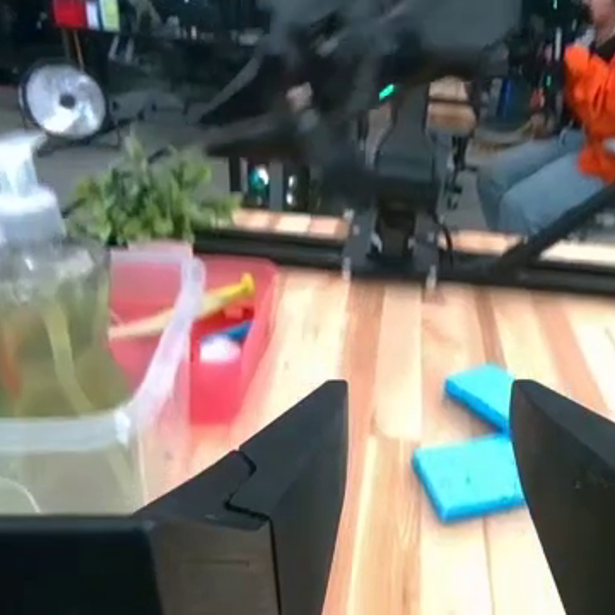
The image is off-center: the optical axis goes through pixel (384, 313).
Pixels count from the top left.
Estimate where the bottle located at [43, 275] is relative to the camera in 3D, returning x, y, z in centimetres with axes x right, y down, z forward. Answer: (-15.3, -1.7, 24.8)
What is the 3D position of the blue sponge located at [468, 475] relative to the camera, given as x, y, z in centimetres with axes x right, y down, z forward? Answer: (6.4, 12.1, 41.1)
